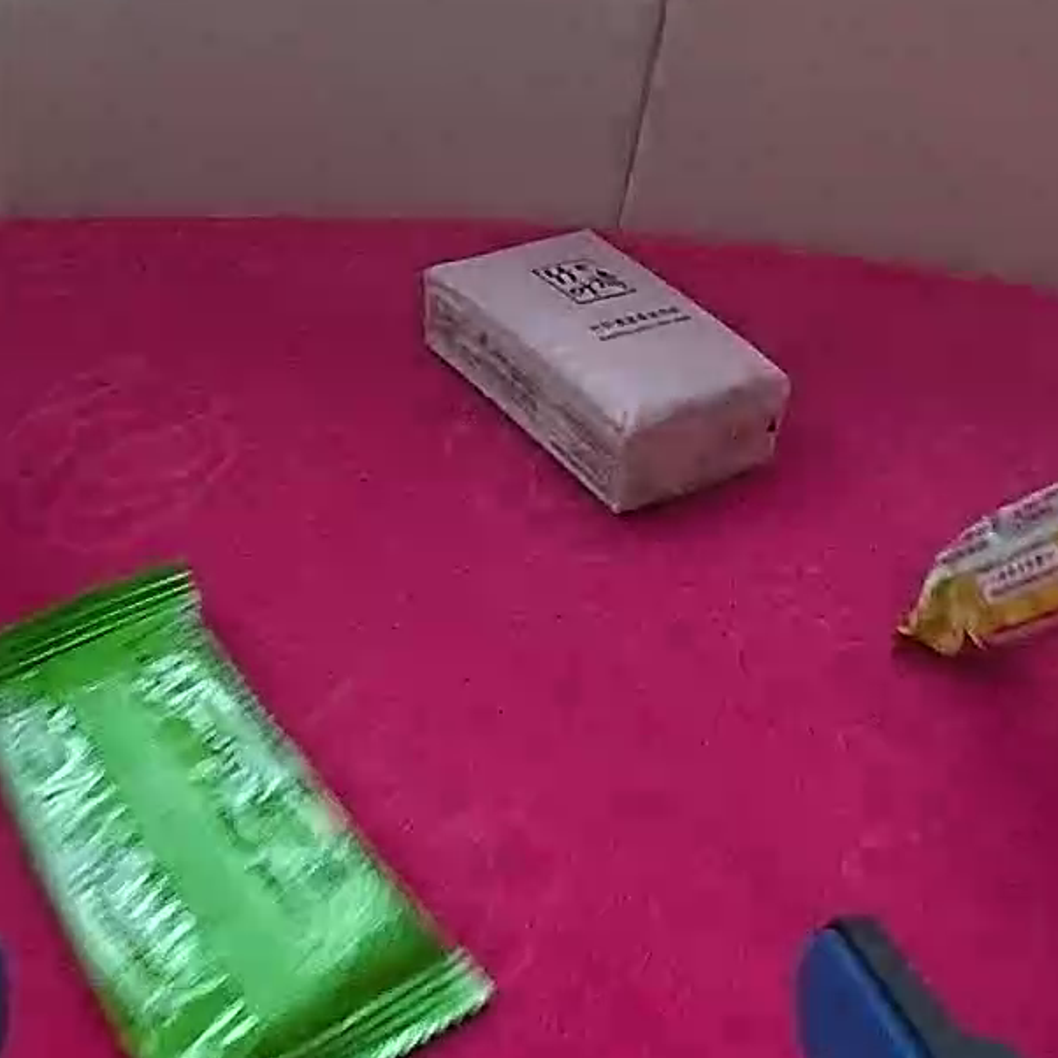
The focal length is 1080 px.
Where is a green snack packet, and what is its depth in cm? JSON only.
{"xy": [260, 967], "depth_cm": 13.8}
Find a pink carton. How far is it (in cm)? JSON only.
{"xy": [584, 348], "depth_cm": 21.0}
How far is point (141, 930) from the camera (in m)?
0.139
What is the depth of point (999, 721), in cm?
18.8
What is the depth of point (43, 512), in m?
0.207
